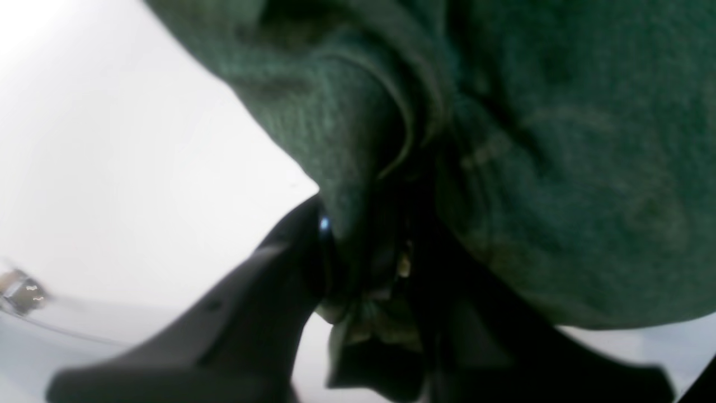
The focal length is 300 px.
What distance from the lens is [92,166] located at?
177 mm

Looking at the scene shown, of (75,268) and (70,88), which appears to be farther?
(75,268)

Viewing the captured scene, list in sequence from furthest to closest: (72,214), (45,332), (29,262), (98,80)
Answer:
1. (45,332)
2. (29,262)
3. (72,214)
4. (98,80)

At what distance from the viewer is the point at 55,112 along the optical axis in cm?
15.5

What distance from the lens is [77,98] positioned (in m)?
0.145

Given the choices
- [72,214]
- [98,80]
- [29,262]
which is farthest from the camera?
[29,262]

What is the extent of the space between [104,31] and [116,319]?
37.0 cm

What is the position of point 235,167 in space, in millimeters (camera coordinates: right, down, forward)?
(-64, -18, 151)

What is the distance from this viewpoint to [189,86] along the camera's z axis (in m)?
0.127

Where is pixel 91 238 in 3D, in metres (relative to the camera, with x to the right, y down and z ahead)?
(-0.217, 0.027, 0.239)

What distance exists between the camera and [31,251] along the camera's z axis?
0.951ft

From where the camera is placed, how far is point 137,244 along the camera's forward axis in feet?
0.737

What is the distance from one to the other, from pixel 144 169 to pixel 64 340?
1.658ft

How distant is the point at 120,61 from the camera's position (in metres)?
0.127

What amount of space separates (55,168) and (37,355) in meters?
0.508

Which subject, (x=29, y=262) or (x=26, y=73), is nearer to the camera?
(x=26, y=73)

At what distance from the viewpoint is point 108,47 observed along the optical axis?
0.124 m

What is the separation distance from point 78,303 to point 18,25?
14.03 inches

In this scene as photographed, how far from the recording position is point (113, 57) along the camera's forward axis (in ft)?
0.415

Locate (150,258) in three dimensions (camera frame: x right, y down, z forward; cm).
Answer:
(-16.6, 4.2, 23.5)

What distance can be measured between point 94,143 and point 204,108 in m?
0.083

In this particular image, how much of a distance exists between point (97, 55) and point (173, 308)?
242 millimetres

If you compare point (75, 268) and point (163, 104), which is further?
point (75, 268)
